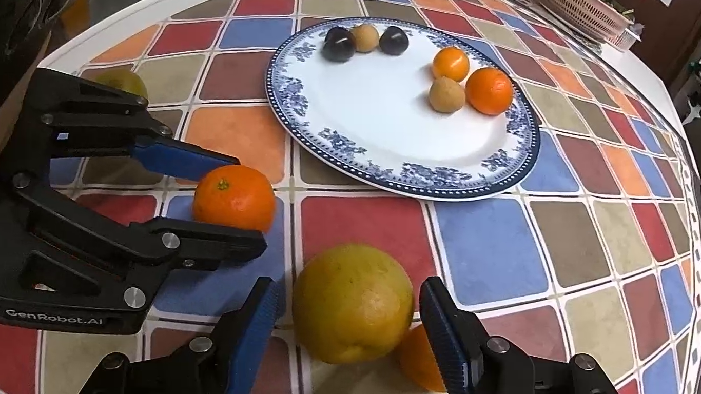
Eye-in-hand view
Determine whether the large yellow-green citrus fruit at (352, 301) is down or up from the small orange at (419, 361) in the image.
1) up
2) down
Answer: 1) up
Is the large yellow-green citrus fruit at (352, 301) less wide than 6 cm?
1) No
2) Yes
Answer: 2) Yes
